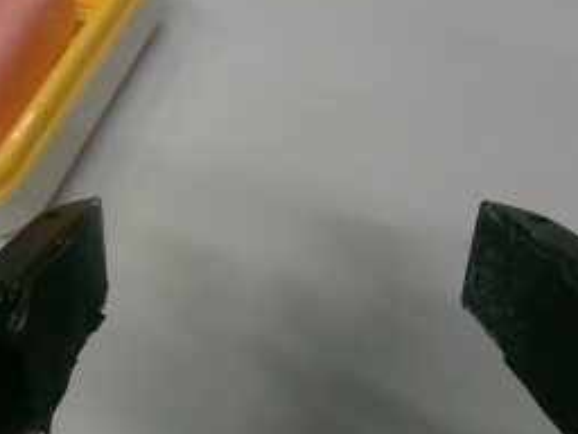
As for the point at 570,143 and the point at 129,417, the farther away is the point at 570,143.
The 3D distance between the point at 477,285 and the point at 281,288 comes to 0.079 m.
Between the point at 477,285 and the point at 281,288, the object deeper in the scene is the point at 281,288.
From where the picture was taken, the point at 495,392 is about 0.154 m away.
